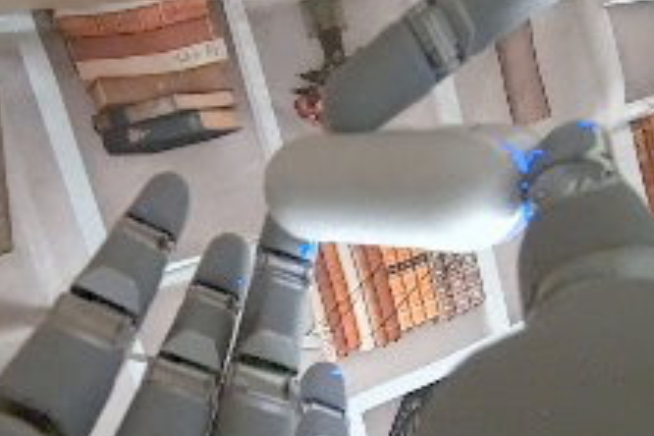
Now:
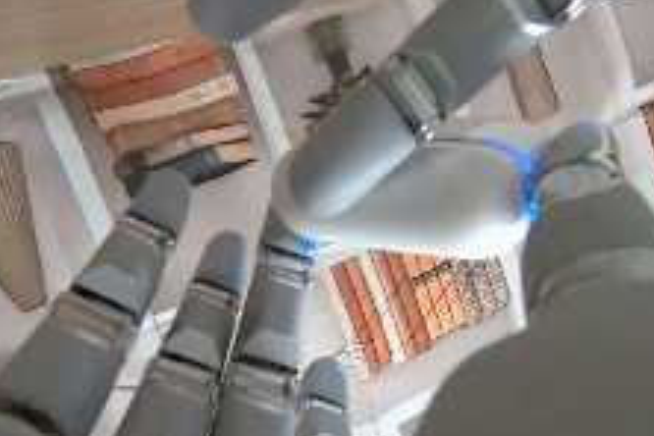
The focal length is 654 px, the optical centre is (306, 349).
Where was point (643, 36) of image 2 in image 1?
[638, 52]
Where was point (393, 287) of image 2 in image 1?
[367, 274]
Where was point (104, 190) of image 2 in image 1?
[81, 141]
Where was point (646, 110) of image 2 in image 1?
[635, 126]
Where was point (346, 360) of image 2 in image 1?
[314, 342]
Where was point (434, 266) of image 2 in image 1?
[410, 257]
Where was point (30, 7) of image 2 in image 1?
out of view
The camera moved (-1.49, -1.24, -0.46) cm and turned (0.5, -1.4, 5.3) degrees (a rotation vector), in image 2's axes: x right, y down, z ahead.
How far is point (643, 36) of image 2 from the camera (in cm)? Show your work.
Same point in image 1: (638, 52)
Lens distortion: small, but non-square pixels can throw off triangulation
Depth: about 71.8 cm
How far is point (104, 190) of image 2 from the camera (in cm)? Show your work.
Same point in image 1: (81, 141)
Lens distortion: small, but non-square pixels can throw off triangulation
Depth: about 52.1 cm
